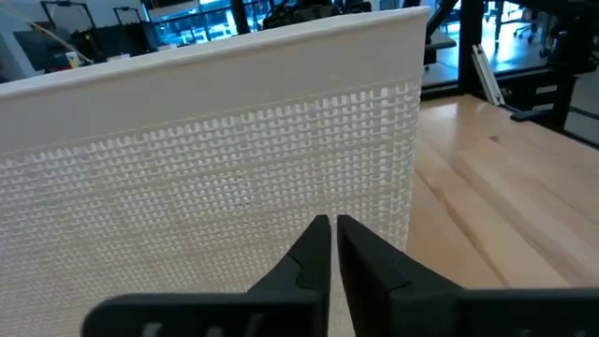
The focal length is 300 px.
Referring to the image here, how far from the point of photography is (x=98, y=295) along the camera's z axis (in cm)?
16.3

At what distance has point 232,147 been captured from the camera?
0.128m

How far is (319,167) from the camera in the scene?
0.448 feet

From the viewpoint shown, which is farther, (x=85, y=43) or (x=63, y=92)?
(x=85, y=43)

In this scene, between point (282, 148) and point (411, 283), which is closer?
point (411, 283)

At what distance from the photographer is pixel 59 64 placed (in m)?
3.320

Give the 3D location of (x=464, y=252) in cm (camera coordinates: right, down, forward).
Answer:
(15.9, 7.9, 29.3)

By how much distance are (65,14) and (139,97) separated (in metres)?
4.473

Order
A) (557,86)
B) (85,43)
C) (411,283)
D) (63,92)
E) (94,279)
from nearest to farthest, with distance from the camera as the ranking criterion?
1. (411,283)
2. (63,92)
3. (94,279)
4. (557,86)
5. (85,43)

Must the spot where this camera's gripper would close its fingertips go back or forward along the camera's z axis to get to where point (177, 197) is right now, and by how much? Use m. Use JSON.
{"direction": "forward", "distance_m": 0.030}

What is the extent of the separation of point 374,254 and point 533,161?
0.457 metres

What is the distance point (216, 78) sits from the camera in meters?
0.111

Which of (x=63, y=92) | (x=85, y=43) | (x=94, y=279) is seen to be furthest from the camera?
(x=85, y=43)

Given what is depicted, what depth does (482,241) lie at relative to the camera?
0.989 feet

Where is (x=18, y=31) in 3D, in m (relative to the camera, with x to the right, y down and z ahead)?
(-3.043, -1.500, 3.225)

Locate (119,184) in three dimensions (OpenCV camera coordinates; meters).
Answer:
(-0.082, 0.006, 0.135)

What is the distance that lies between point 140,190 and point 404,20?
0.426 ft

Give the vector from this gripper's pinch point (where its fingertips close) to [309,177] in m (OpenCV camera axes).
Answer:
(-0.007, -0.016, 0.029)

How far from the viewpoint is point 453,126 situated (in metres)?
0.569

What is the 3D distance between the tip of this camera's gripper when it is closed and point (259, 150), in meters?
0.045

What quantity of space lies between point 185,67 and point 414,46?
0.084m

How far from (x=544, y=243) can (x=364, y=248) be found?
303 millimetres

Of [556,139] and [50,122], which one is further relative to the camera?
[556,139]

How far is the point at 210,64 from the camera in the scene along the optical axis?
0.108 meters

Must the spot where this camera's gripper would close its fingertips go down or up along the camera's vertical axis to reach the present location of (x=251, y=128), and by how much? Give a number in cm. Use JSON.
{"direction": "up", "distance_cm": 3.6}

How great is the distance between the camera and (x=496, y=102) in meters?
0.629

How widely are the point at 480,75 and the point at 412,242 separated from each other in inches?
20.61
